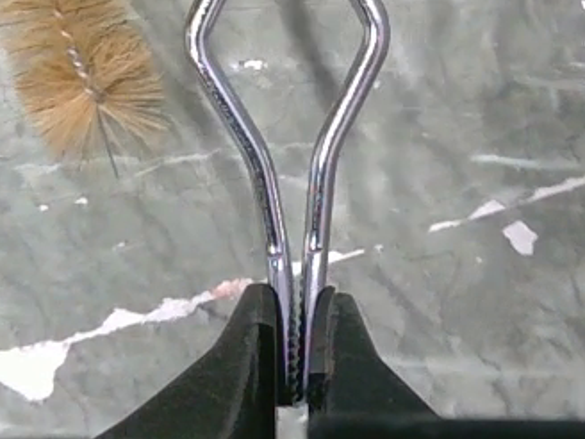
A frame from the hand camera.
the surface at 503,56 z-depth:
0.17 m
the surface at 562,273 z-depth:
0.18 m
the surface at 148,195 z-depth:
0.18 m
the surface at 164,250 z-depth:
0.18 m
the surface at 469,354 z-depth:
0.19 m
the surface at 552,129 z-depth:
0.17 m
